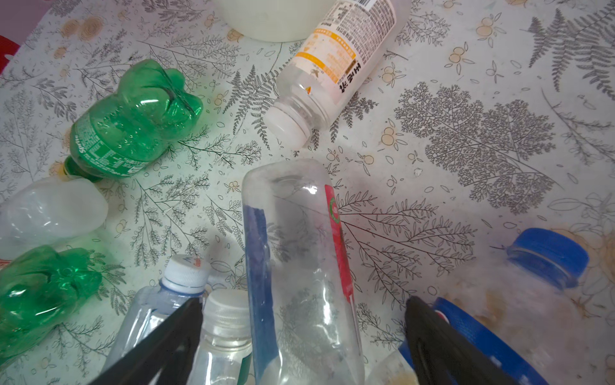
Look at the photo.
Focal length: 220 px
[request] When the orange-labelled bottle located at (335, 60) is spotted before the white-capped bottle located at (226, 310) during a straight side-to-side glance across the photo, toward which side, left or right, is the glance moving?
[reply] Left
[request] In a mirror-image copy of this photo, is the orange-labelled bottle located at (335, 60) to the right or left of the white-capped bottle located at (226, 310)?
[reply] Left
